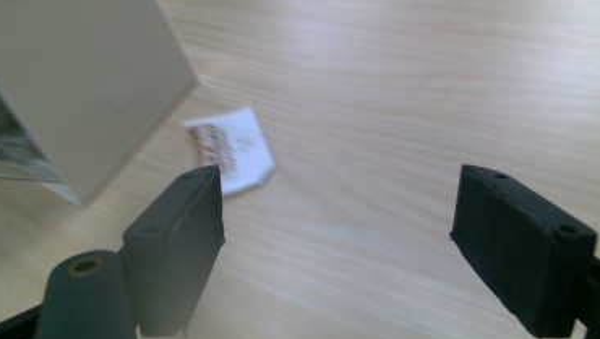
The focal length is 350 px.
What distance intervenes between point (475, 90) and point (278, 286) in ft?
0.567

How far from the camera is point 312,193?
0.204 meters

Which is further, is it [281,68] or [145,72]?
[281,68]

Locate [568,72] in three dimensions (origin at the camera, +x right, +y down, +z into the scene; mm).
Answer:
(170, -62, 217)

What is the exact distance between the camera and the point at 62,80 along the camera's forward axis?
194mm

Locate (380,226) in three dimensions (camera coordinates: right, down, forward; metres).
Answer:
(0.042, 0.030, 0.185)

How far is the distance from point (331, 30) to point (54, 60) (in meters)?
0.197

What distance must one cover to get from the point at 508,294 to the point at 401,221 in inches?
4.19

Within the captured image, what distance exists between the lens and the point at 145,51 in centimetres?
23.5

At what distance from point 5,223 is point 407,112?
0.894 feet

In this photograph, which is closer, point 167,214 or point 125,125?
point 167,214

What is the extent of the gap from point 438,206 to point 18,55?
8.83 inches

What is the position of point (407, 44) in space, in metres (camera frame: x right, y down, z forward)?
(0.082, -0.094, 0.263)

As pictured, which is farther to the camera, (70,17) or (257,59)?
(257,59)

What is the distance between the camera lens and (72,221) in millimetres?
226

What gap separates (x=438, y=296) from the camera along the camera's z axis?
0.526 ft

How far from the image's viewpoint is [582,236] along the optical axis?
0.209 ft

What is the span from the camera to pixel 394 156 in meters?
0.207

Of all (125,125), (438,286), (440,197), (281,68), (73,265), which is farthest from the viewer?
(281,68)

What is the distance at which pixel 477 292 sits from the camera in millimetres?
158

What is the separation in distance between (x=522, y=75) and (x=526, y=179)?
82 millimetres

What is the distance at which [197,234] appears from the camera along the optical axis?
8.2cm

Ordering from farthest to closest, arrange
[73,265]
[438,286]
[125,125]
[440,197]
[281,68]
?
[281,68]
[125,125]
[440,197]
[438,286]
[73,265]
